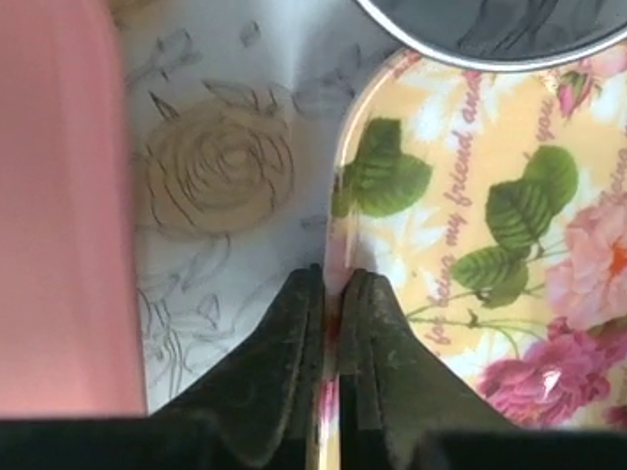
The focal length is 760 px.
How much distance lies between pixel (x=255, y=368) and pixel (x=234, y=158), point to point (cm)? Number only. 5
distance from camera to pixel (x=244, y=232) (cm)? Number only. 14
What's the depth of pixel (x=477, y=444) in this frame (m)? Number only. 0.03
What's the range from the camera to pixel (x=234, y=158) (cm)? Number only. 14
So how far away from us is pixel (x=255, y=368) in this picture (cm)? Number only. 9
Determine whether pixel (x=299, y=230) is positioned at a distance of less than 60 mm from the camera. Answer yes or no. No.
